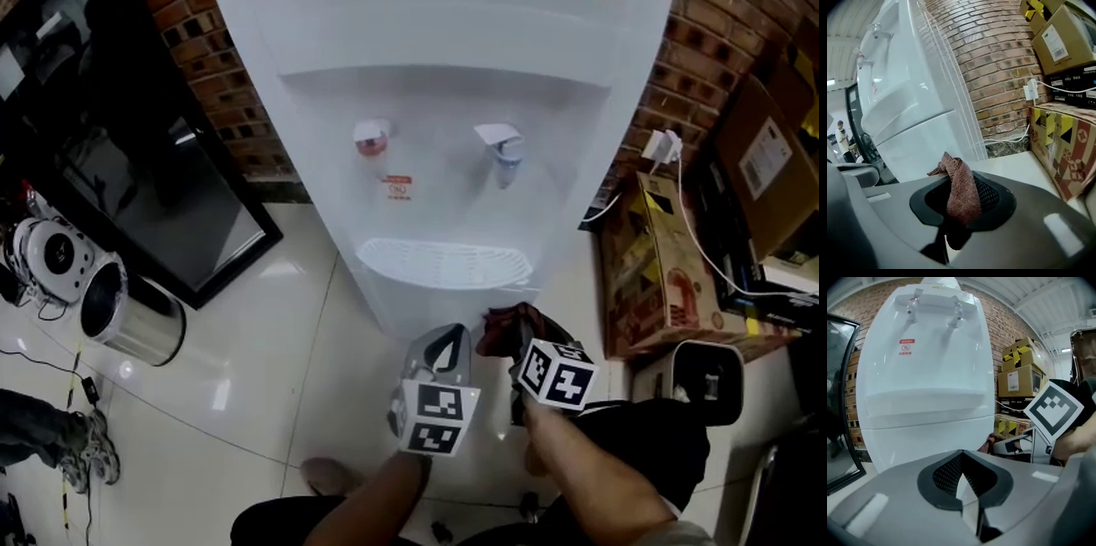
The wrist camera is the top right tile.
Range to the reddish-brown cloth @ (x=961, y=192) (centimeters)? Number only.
6.5
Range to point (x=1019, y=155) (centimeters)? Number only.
45.1
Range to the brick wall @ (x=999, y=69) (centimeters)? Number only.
33.7
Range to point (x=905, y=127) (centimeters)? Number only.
10.4
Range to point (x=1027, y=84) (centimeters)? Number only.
31.3
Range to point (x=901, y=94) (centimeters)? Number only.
8.4
